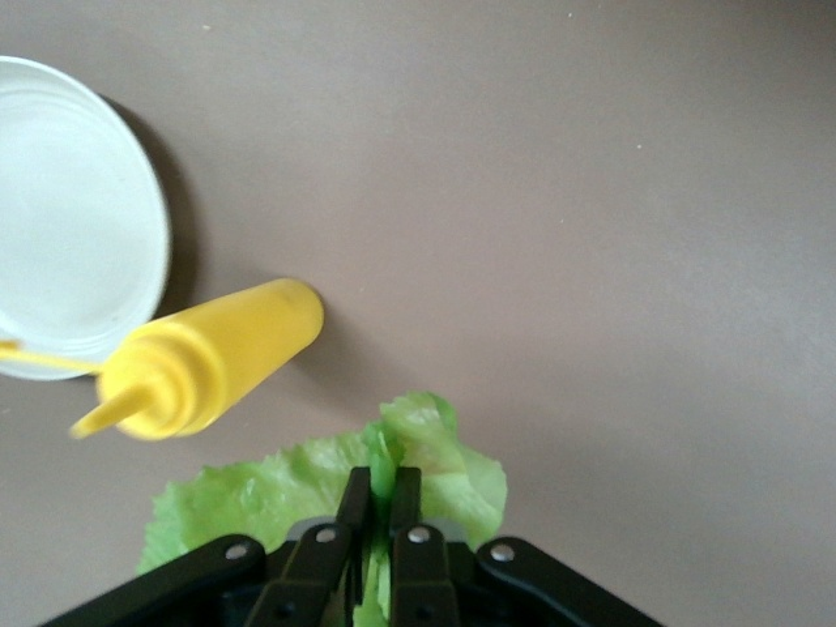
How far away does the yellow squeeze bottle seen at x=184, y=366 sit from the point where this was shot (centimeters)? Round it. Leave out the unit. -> 19
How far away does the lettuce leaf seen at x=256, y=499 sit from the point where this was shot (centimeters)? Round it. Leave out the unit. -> 14
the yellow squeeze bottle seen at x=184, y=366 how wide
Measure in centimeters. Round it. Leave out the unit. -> 5
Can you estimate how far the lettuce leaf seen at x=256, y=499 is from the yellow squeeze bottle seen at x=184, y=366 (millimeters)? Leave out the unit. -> 67
